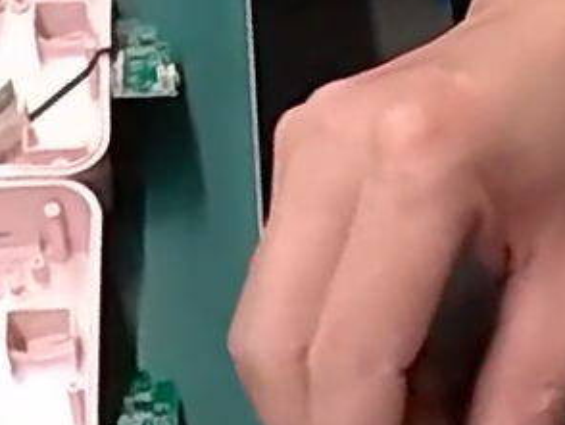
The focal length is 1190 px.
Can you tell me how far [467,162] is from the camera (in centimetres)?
23.8

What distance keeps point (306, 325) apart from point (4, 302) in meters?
0.165

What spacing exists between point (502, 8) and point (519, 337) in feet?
0.268

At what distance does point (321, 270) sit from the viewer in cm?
24.9

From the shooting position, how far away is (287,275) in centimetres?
25.2

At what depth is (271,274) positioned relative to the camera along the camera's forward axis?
254mm

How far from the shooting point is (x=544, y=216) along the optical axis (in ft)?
0.841

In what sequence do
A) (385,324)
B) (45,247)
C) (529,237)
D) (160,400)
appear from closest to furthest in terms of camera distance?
(385,324) → (529,237) → (160,400) → (45,247)

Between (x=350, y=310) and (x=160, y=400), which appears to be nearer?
(x=350, y=310)

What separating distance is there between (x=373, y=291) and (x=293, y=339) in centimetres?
2.5

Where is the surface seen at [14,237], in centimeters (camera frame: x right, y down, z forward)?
(-8.8, 0.8, 39.3)

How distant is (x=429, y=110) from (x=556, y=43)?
0.043 meters

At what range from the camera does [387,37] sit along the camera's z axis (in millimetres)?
1445

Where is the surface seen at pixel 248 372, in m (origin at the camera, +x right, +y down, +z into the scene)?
(-0.007, 0.033, 0.255)

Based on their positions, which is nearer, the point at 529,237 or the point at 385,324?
the point at 385,324

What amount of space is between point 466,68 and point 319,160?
0.123 feet

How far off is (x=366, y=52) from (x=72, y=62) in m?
1.318

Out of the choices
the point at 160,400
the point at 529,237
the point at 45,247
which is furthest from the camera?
the point at 45,247

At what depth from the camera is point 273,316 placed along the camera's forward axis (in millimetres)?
252

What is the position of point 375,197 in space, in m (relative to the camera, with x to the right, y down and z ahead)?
(0.019, -0.003, 0.237)

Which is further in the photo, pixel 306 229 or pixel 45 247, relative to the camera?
pixel 45 247

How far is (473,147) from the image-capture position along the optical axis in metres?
0.239

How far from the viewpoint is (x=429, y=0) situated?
1.402 metres
